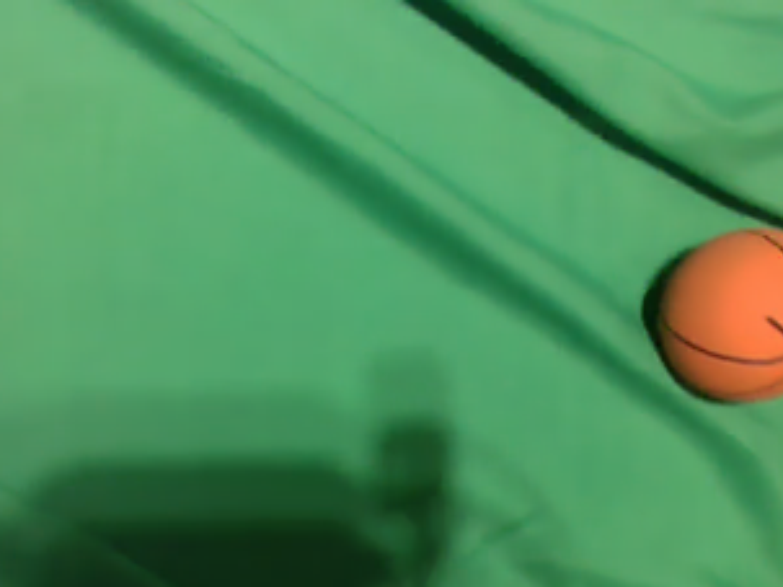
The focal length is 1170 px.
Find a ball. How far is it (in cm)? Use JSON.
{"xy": [753, 293], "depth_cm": 38.6}
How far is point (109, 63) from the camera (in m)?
0.37
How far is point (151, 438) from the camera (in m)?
0.40
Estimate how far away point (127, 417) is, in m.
0.39
